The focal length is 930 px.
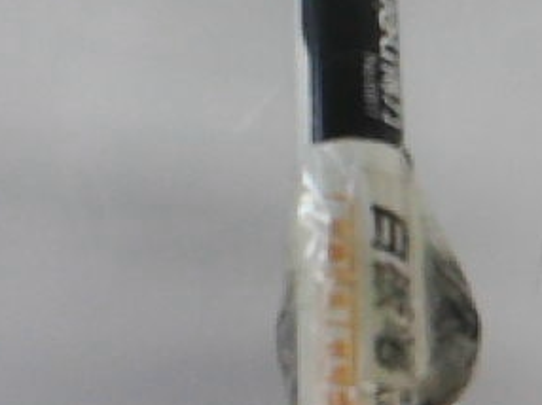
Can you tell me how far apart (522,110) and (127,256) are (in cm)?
14.6

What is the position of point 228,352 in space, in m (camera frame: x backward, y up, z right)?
(-0.363, -0.059, -0.017)

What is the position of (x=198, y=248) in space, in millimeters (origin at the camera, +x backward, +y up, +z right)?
(-326, -16, -25)

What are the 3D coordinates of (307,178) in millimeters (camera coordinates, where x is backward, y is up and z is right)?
(-123, 3, 5)

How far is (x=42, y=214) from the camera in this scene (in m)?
0.324

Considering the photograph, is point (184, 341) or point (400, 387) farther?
point (184, 341)

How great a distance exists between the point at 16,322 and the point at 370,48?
0.271m

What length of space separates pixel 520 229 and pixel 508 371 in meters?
0.075

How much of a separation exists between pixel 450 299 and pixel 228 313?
0.747 ft

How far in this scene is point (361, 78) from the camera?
0.125 m

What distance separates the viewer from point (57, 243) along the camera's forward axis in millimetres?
333

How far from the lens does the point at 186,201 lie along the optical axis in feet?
1.023

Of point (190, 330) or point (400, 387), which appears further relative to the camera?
point (190, 330)

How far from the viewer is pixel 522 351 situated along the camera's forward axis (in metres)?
0.341

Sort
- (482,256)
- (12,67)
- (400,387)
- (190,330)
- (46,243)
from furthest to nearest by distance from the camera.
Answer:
(190,330) > (46,243) > (482,256) > (12,67) > (400,387)

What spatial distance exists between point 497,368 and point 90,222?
16.0 centimetres

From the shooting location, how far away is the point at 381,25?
0.423 ft

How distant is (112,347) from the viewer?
36.9 centimetres

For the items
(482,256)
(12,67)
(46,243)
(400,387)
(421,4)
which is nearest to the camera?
(400,387)

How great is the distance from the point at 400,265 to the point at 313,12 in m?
0.038

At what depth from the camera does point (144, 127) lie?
293 mm

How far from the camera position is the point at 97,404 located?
1.303 ft

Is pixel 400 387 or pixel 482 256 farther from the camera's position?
pixel 482 256
